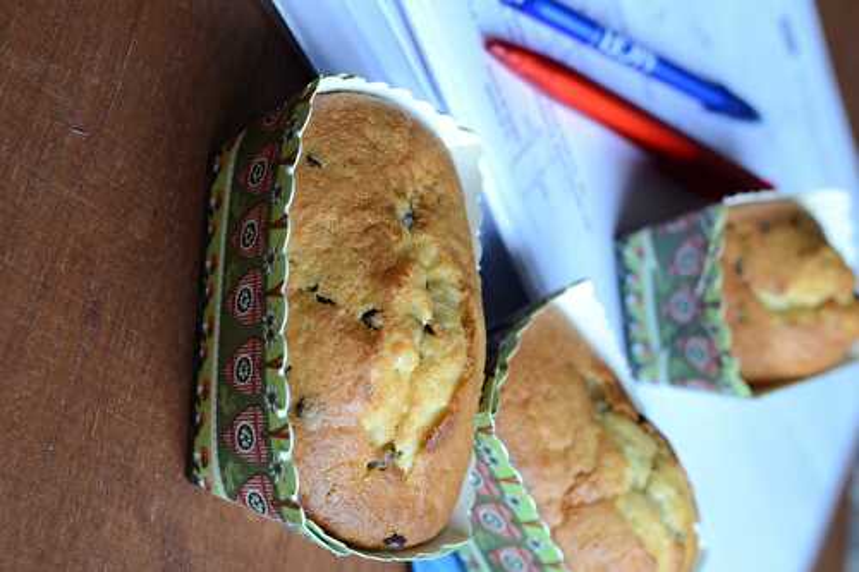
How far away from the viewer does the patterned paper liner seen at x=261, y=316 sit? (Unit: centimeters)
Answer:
approx. 27.4 centimeters
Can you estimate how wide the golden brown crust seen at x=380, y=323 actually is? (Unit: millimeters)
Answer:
approx. 43 millimeters
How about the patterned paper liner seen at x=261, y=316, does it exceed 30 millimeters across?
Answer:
yes
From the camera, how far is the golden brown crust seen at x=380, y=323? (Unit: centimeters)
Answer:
approx. 27.8 centimeters
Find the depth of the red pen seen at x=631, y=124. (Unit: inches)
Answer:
approx. 16.1 inches
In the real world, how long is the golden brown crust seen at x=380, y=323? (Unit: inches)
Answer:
approx. 4.0 inches
